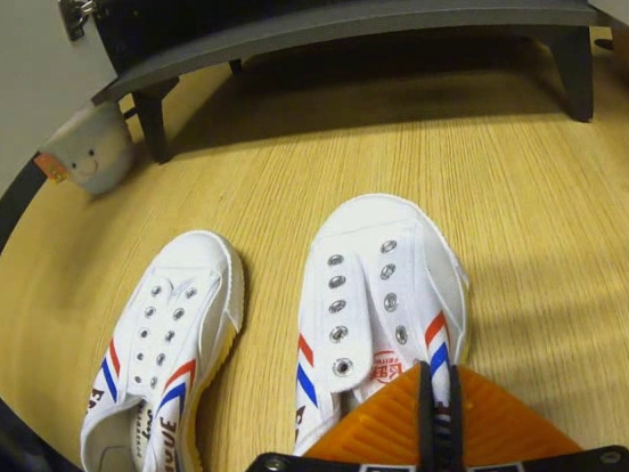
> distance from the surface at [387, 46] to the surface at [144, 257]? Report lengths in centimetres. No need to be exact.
about 46 cm
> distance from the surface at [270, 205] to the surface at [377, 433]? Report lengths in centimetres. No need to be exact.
about 23 cm
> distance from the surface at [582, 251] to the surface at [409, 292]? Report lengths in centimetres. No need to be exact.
about 13 cm
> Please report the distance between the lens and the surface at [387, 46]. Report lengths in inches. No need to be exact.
about 19 in
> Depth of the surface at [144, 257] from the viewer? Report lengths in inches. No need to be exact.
about 13 in
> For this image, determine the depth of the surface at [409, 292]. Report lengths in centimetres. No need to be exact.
about 15 cm
